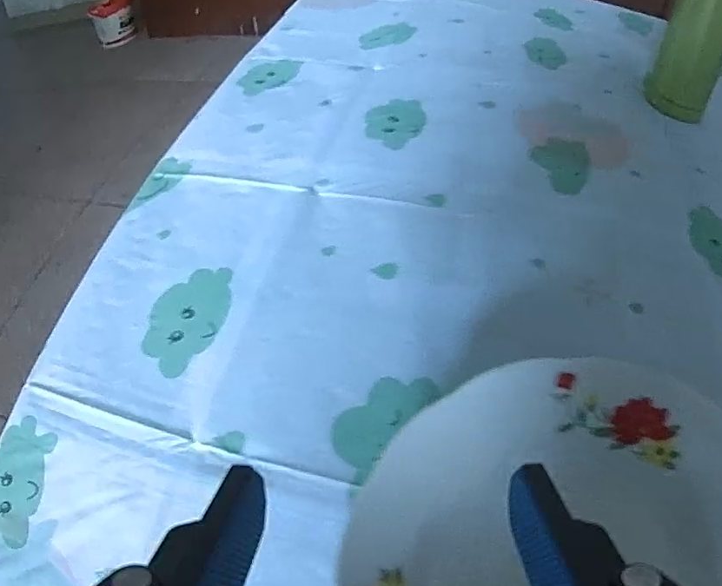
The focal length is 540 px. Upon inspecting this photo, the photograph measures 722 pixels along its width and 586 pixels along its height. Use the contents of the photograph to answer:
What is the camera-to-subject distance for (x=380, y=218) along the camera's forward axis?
30.6 centimetres

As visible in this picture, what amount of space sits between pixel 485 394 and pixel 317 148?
0.22 m

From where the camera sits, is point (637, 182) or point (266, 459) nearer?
point (266, 459)

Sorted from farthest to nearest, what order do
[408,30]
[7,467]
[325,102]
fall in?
1. [408,30]
2. [325,102]
3. [7,467]

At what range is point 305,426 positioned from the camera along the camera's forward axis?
0.23m

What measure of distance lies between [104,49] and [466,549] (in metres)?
2.94

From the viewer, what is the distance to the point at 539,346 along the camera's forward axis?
0.25m

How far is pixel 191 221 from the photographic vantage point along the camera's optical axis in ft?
1.02

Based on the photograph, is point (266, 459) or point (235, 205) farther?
point (235, 205)

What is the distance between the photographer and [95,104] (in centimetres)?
199.6

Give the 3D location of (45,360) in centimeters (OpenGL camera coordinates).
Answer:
(-17.3, -3.3, -25.2)

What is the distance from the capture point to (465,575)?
17.0 cm

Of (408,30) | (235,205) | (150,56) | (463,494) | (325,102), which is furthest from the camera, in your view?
(150,56)

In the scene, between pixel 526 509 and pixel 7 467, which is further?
pixel 7 467

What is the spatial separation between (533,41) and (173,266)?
40.4 cm

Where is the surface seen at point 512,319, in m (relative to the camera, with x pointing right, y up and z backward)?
(0.076, -0.012, -0.260)

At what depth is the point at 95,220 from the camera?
60.23 inches

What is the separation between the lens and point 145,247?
299mm

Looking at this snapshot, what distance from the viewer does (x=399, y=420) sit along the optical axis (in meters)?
0.23

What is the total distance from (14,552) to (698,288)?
1.293 feet

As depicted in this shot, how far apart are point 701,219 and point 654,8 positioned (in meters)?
1.98

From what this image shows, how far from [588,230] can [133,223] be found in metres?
0.28

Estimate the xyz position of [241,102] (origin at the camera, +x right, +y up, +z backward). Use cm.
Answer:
(-9.5, 15.2, -39.4)
